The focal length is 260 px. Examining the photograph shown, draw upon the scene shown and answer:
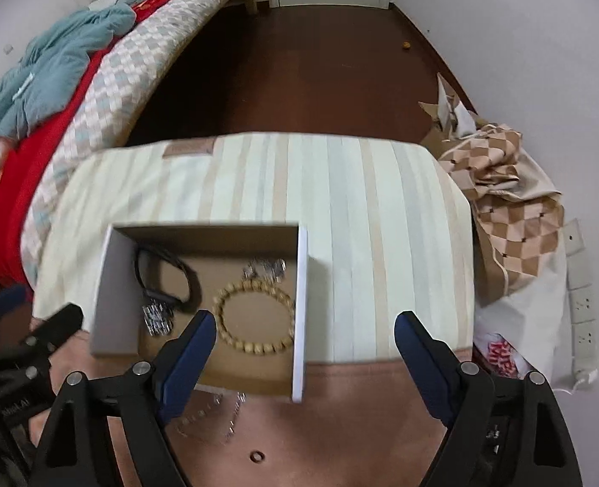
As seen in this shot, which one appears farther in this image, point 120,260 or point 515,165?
point 515,165

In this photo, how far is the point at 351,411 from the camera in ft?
0.636

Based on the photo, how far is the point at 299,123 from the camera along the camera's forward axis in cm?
89.9

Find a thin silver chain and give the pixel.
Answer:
(213, 418)

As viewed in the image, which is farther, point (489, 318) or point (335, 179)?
point (489, 318)

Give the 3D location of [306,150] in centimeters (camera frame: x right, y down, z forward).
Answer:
(0.8, -10.6, 28.7)

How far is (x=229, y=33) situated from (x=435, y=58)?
1264 millimetres

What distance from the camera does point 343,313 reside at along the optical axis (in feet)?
0.742

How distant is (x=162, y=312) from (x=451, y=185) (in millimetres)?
330

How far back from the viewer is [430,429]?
0.585 ft

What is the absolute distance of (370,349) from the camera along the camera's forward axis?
0.699ft

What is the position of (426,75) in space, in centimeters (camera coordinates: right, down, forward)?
(63.1, -84.6, 99.9)

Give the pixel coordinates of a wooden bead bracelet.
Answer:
(256,316)

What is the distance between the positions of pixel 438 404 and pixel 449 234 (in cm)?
21.5

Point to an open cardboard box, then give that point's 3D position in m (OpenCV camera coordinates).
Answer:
(114, 295), at (-0.169, 0.047, 0.192)

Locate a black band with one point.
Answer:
[167,274]

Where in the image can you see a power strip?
(582,308)

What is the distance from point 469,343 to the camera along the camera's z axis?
0.208m

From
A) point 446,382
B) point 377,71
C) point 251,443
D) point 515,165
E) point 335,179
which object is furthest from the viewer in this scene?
point 377,71

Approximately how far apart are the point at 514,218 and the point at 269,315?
0.614 m

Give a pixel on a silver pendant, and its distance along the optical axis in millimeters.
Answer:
(157, 316), 224 millimeters

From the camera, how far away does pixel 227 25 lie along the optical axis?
1.313m

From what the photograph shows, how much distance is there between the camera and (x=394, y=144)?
11.15 inches
